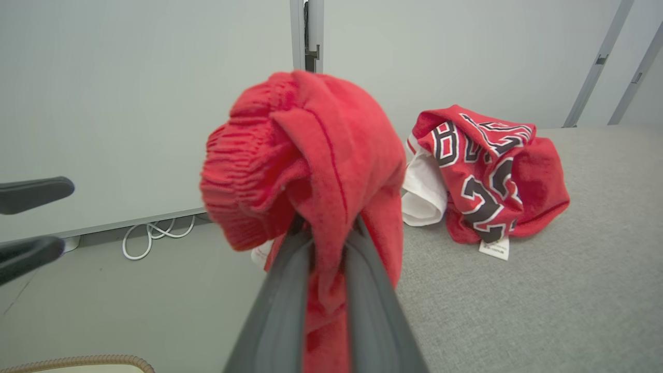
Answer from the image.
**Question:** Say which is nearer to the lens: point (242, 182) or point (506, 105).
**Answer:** point (242, 182)

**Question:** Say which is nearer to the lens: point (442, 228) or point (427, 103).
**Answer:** point (442, 228)

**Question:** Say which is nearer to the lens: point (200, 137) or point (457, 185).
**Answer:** point (457, 185)

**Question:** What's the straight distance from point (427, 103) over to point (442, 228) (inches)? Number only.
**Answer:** 24.4

